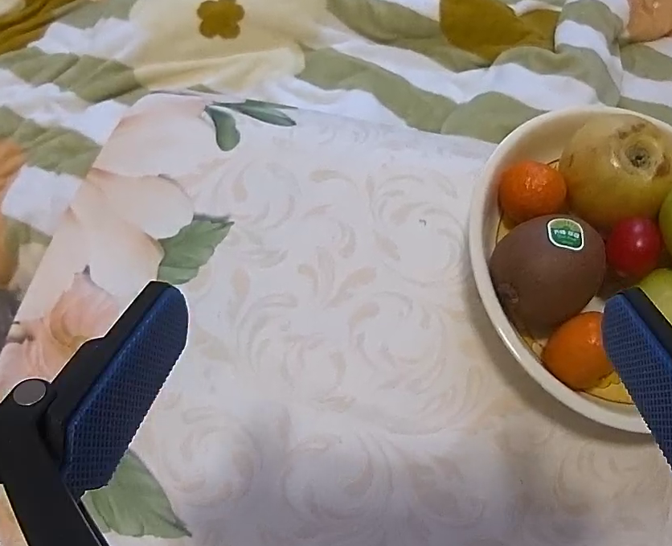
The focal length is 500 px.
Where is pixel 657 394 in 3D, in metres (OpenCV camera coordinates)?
(0.061, 0.028, 0.082)

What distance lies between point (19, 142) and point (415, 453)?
1.982ft

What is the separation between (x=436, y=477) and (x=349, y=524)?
4.6 centimetres

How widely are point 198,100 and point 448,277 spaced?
206 millimetres

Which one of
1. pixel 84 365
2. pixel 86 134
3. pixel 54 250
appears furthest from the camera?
pixel 86 134

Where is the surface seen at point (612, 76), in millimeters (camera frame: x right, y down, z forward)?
(359, -241, 532)

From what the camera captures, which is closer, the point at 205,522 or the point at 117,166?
the point at 205,522

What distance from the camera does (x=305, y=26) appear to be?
0.594 m

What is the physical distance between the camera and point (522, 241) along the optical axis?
0.715ft

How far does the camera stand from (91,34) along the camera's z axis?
0.606 metres

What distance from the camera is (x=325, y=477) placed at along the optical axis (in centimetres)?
21.7

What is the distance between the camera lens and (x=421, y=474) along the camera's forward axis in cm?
21.6

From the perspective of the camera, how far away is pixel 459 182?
0.932 feet

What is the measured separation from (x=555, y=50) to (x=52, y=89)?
681 millimetres

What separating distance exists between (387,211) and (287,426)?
131 millimetres

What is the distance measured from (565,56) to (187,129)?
44.2cm

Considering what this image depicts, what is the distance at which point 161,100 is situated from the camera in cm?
31.8

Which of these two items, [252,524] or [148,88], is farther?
[148,88]

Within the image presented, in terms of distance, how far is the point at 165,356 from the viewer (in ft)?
0.356

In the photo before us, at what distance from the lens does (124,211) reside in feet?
0.908

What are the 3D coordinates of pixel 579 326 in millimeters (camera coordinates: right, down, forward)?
(107, 29, 205)

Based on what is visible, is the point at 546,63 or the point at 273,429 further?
the point at 546,63

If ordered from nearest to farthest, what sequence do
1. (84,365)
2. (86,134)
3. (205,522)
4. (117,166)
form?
(84,365) → (205,522) → (117,166) → (86,134)
